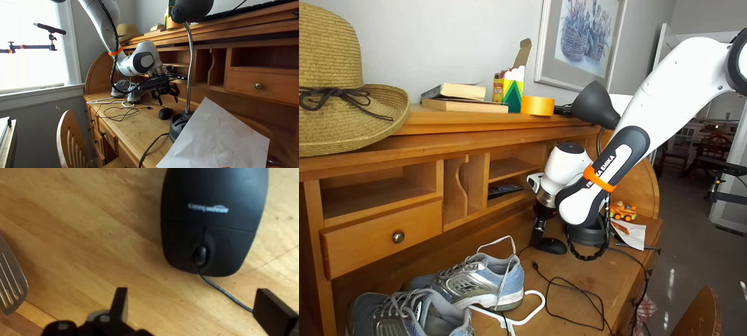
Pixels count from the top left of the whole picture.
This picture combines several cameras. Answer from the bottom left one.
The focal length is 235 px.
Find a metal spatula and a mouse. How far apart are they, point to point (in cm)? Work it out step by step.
Metal spatula: pixel (4, 273), depth: about 23.8 cm
Mouse: pixel (214, 216), depth: about 13.2 cm
Offset across the image: about 18.5 cm
Depth offset = 23.8 - 13.2 = 10.6 cm
Distance = sqrt(offset across the image^2 + depth offset^2) = sqrt(18.5^2 + 10.6^2) = 21.3 cm
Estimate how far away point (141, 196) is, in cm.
17.4
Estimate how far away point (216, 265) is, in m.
0.159
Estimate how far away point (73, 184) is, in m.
0.185
